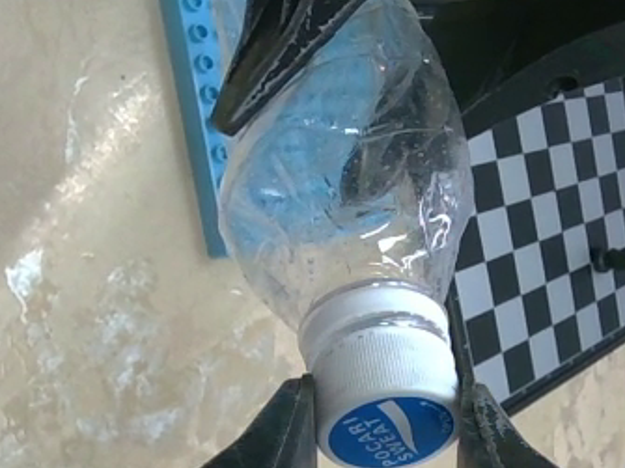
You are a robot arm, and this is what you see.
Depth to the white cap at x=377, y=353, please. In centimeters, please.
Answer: 13.8
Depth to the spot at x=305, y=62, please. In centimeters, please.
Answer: 19.7
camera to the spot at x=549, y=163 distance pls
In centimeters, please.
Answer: 59.5
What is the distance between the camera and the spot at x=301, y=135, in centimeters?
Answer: 17.6
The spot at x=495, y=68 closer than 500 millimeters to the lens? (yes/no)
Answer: Yes.
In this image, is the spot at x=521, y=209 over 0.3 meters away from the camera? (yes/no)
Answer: Yes.
